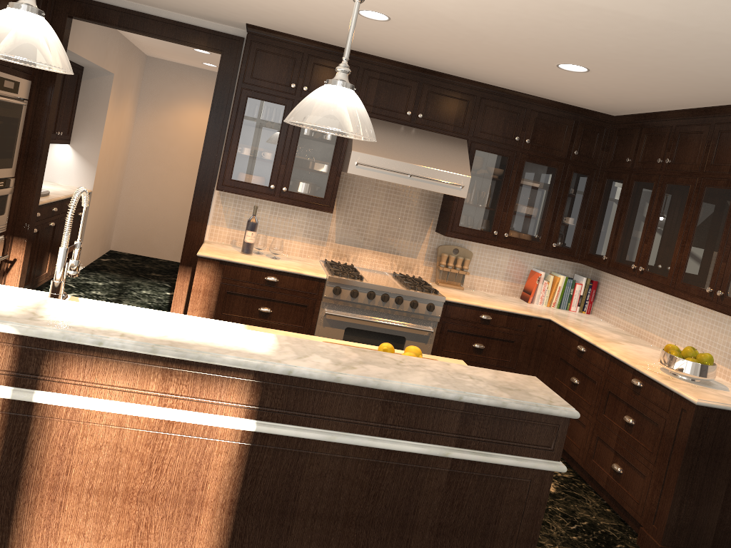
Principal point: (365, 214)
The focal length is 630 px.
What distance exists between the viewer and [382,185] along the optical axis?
17.2 feet

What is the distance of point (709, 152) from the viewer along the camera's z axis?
403cm

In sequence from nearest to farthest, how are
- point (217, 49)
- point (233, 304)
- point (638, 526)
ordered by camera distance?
1. point (638, 526)
2. point (233, 304)
3. point (217, 49)

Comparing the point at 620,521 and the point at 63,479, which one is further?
the point at 620,521

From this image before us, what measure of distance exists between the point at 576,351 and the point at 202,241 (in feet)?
9.73

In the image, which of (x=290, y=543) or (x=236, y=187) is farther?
(x=236, y=187)

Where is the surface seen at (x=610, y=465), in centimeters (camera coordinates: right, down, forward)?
(152, 156, 391)

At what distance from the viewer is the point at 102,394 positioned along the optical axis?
5.90 feet

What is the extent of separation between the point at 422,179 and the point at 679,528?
8.71 feet

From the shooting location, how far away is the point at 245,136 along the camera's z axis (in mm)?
4739

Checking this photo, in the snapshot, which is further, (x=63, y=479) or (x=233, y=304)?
(x=233, y=304)

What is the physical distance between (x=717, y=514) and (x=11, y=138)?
16.2 feet

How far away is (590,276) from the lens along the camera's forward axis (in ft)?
18.5

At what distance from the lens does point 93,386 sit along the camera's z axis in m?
1.80

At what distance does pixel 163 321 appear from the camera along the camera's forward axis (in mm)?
2036

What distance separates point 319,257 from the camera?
5220 mm

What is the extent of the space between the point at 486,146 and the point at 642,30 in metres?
2.24

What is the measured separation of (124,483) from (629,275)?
3.83 meters

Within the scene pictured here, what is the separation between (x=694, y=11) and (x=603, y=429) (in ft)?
8.83

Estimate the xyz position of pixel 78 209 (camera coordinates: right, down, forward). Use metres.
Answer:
(-2.93, -0.05, 6.43)

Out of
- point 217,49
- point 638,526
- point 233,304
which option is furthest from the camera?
point 217,49

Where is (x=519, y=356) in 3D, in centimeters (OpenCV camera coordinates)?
(121, 112, 495)

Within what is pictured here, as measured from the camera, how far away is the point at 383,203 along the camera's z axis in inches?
207
